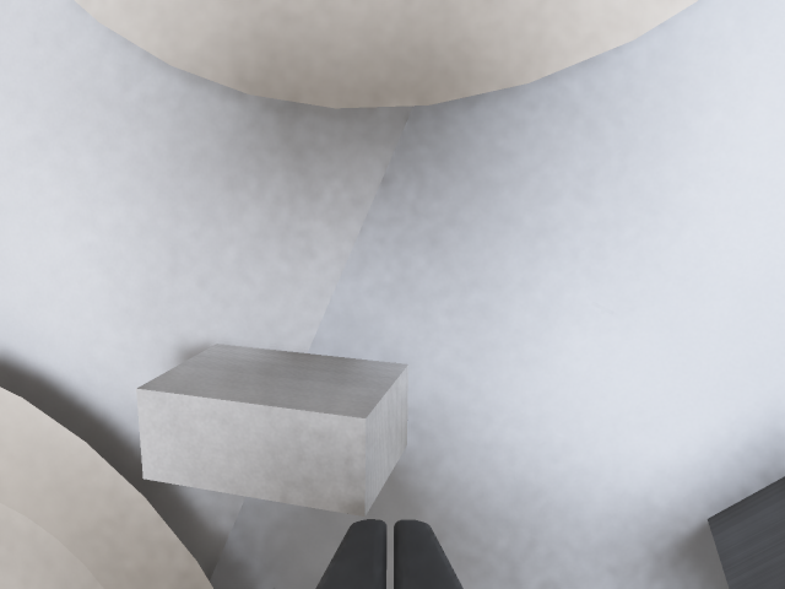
Operator: Please report the left/right offset of the block at (276, 426) from the gripper.
Robot: Left by 0.8 inches.
Operator: Check the distance from my fingertips to the spot at pixel (508, 15).
Robot: 3.4 inches.
Operator: Is the pointing axis of your fingers within 2 inches of the spot at pixel (111, 579)?
Robot: Nope.
Operator: how far forward must the claw go to be level with the spot at pixel (653, 297)
Robot: 1.1 inches.
Operator: left or right for the spot at pixel (653, 297)
Robot: Right.
Operator: how much further forward from the jaw tips to the block at (276, 426)
Robot: 0.6 inches.
Operator: Along the gripper's axis, how far is the spot at pixel (111, 579) ahead of the jaws?
Robot: 1.7 inches.
